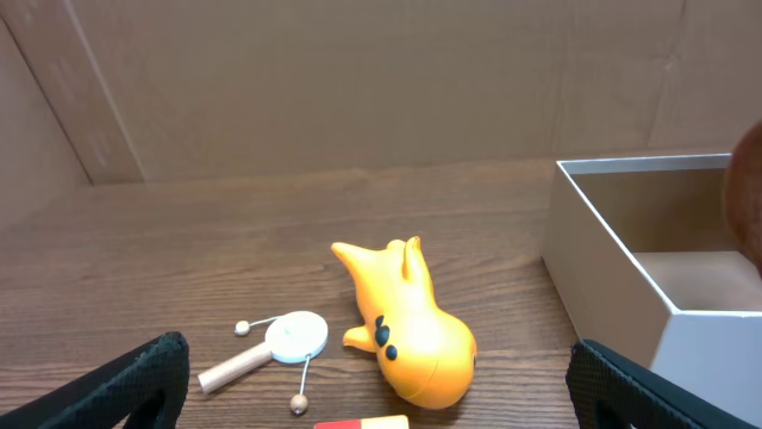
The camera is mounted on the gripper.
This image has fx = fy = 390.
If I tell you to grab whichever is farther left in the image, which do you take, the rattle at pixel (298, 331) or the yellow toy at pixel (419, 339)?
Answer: the rattle
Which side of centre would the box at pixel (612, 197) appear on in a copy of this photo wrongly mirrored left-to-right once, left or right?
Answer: left
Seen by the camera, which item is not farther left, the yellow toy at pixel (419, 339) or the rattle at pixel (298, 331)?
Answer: the yellow toy
